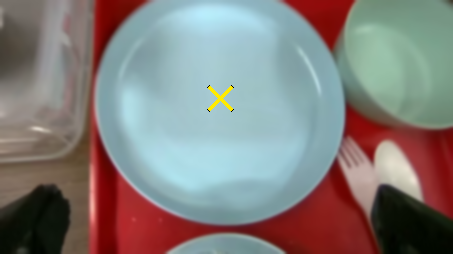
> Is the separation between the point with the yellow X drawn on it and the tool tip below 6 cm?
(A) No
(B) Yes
(A) No
